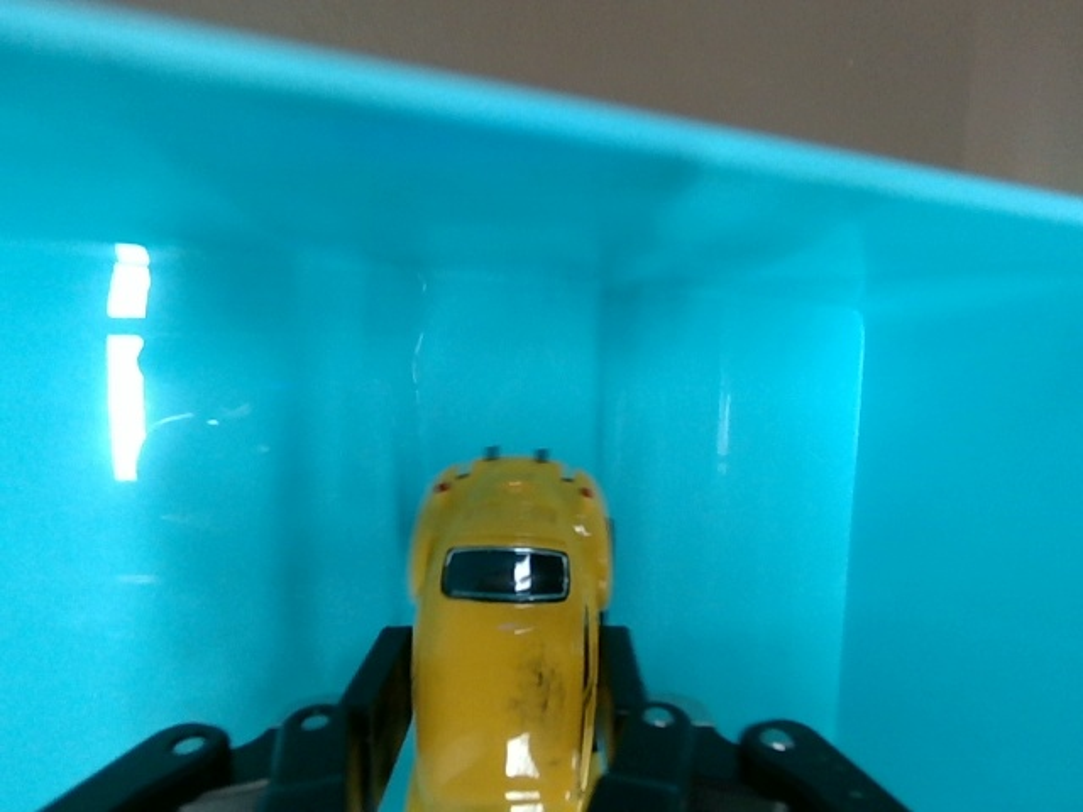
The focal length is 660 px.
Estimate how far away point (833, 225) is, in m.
0.128
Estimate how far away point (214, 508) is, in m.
0.162
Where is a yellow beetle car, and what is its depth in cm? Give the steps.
Pixel: (510, 559)
Edges: (414, 631), (597, 632)
Size in pixels = sqrt((597 - 414)^2 + (632 - 631)^2) = 183 px
Actual size: about 3.8 cm
Distance from the camera = focal length * actual size / size in pixels = 660 * 3.8 / 183 = 13.7 cm
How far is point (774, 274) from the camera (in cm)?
17.7
